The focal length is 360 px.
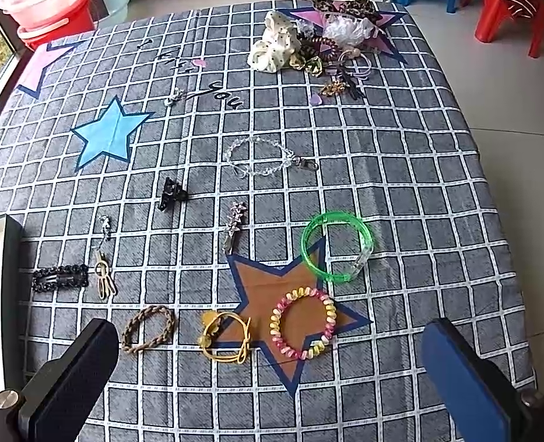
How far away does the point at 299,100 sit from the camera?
1.549 ft

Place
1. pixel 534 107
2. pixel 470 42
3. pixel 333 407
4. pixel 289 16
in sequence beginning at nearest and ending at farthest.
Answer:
pixel 333 407 < pixel 289 16 < pixel 534 107 < pixel 470 42

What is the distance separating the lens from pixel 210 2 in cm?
151.0

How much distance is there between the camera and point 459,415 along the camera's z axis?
0.260 ft

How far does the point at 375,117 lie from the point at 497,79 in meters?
1.267

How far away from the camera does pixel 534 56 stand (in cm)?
133.7

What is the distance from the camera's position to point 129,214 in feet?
1.330

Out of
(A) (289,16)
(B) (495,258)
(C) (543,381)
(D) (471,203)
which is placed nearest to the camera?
(B) (495,258)

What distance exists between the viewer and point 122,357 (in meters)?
0.335

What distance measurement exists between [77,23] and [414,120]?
1.353 meters

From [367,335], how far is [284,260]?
4.58 inches

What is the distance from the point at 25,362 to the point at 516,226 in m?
1.274

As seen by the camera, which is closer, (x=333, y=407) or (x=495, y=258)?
(x=333, y=407)

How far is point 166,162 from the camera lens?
0.435 metres

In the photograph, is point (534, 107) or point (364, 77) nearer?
point (364, 77)

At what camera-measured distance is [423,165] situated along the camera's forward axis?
0.424 meters

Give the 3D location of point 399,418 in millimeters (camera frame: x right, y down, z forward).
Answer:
(125, 194, 299)

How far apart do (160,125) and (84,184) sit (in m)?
0.130

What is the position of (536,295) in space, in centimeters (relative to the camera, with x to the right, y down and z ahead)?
(81.9, 23.1, 87.2)

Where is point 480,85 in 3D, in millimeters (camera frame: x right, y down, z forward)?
(873, -565, 1240)

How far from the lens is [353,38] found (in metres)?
0.484

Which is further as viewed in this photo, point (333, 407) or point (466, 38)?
point (466, 38)

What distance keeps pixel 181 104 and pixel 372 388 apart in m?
0.431
